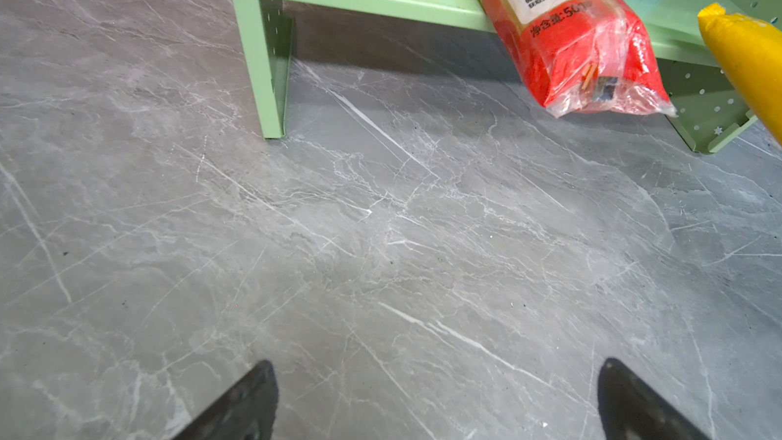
fingertips to the red-ended spaghetti packet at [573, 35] ... 14.8 centimeters.
